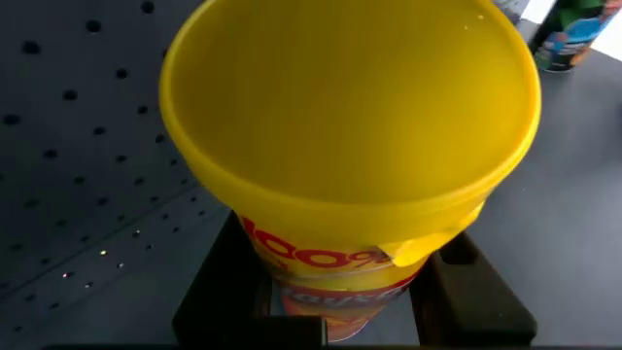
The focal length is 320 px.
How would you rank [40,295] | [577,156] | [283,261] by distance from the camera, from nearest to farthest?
[283,261], [40,295], [577,156]

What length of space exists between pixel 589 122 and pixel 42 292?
554 mm

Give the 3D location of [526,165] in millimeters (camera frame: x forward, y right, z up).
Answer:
(322, 221, 15)

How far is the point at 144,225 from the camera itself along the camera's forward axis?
0.254 m

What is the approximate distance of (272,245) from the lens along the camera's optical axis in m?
0.064

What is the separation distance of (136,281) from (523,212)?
13.77 inches

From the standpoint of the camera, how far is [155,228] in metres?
0.265

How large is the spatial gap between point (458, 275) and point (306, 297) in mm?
38

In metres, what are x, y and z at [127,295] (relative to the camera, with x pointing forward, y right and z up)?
(0.262, -0.152, -0.096)

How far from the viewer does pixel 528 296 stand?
245mm

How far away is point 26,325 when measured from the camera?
0.806 feet

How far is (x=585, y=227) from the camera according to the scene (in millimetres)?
279

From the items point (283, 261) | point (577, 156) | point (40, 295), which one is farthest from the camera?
point (577, 156)

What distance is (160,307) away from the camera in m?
0.256

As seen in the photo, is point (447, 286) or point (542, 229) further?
point (542, 229)

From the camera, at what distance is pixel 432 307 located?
8.0cm

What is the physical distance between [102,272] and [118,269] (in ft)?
0.037

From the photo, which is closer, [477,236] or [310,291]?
[310,291]

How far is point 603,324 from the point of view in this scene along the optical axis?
23.2cm

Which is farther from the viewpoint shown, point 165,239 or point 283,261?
point 165,239

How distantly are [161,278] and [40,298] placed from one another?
0.273 ft

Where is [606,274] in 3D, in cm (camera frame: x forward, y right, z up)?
(25.4, 23.9, -7.6)
